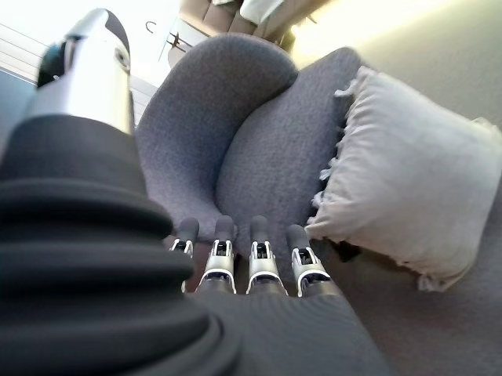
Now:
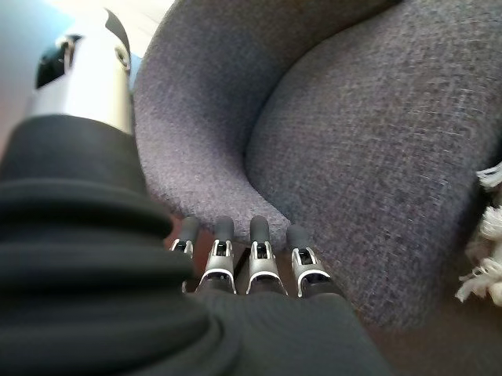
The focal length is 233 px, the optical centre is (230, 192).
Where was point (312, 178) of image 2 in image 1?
[247, 197]
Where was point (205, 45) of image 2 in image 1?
[179, 116]
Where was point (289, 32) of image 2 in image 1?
[233, 105]
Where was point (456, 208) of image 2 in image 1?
[307, 202]
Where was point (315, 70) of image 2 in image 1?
[250, 129]
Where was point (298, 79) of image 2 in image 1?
[242, 134]
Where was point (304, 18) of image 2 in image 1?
[240, 97]
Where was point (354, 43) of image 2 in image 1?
[267, 112]
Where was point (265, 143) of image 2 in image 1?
[225, 178]
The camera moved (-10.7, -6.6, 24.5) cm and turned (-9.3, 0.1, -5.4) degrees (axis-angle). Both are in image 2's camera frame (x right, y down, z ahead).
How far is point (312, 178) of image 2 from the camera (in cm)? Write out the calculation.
In image 1: (247, 197)
Lens distortion: small
With the camera's turn undone = (247, 197) rotated by (9.3, -0.1, 5.4) degrees = (248, 161)
Disparity in x = 248 - 312 = -64 px
Pixels from centre = 248 - 230 = 18 px
Depth = (focal length * move right - pixels from centre * move ahead) / disparity = (233 * (-10.7) - 18 * 24.5) / (-64) = (-2493.1 - 441) / (-64) = -2934.1 / (-64) = 45.8 cm
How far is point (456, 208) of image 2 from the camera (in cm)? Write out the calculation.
In image 1: (307, 202)
Lens distortion: small
With the camera's turn undone = (307, 202) rotated by (9.3, -0.1, 5.4) degrees = (307, 171)
Disparity in x = 307 - 456 = -149 px
Pixels from centre = 307 - 230 = 77 px
Depth = (focal length * move right - pixels from centre * move ahead) / disparity = (233 * (-10.7) - 77 * 24.5) / (-149) = (-2493.1 - 1886.5) / (-149) = -4379.6 / (-149) = 29.4 cm
